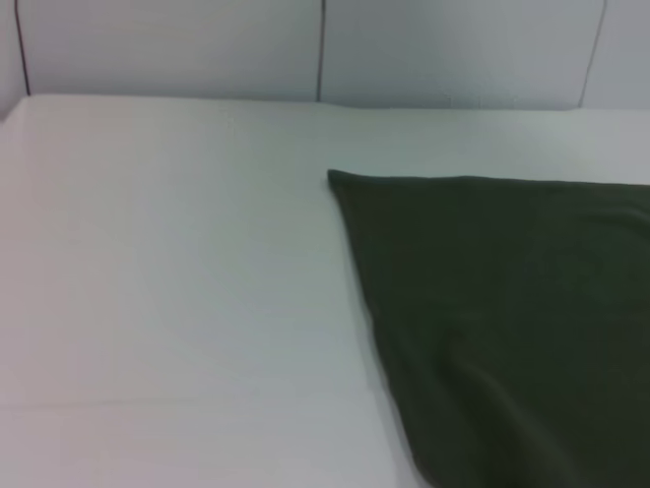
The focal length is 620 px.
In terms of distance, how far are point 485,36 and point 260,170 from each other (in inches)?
16.82

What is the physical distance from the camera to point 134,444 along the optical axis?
0.306 meters

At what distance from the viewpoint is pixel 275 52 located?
833 mm

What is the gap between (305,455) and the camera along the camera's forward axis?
30.6 centimetres

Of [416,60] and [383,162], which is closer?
[383,162]

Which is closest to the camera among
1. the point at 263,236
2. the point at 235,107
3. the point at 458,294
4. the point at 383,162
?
the point at 458,294

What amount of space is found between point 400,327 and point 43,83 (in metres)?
0.632

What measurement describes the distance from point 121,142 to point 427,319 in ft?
1.371

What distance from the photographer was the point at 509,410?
1.113 ft

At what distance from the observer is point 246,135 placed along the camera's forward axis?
72.6cm

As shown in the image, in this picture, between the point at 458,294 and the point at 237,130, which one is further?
the point at 237,130

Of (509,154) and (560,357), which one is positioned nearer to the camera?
(560,357)

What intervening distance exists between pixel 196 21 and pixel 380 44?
0.245 m

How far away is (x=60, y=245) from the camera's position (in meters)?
0.474

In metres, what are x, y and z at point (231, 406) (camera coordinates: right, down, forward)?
(-0.047, 0.085, 0.333)

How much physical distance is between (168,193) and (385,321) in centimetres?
26.1

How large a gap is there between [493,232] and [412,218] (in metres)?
0.070

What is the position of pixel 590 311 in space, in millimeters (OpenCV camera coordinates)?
(191, 44, 438)

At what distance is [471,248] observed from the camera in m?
0.509

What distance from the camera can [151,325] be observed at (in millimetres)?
392

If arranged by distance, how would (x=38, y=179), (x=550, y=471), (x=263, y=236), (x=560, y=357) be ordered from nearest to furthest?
1. (x=550, y=471)
2. (x=560, y=357)
3. (x=263, y=236)
4. (x=38, y=179)

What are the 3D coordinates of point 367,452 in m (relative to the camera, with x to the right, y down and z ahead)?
(0.024, 0.102, 0.311)

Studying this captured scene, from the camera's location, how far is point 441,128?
80.4 cm
